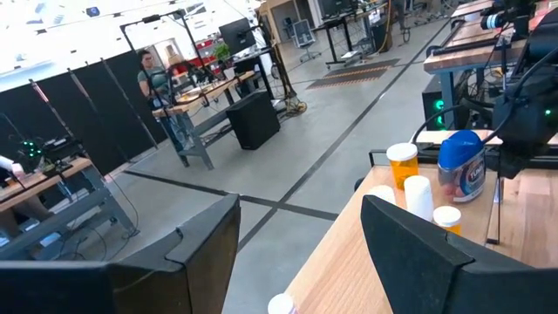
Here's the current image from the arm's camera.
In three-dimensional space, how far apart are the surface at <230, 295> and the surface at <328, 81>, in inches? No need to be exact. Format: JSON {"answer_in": 175}
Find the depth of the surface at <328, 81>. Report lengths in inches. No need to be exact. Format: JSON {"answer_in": 210}
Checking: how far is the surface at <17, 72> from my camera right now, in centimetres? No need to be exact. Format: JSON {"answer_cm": 376}
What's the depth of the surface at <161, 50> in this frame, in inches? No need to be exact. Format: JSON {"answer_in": 159}
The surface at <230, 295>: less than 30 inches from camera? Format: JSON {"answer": false}
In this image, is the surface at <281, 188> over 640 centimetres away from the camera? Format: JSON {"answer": false}
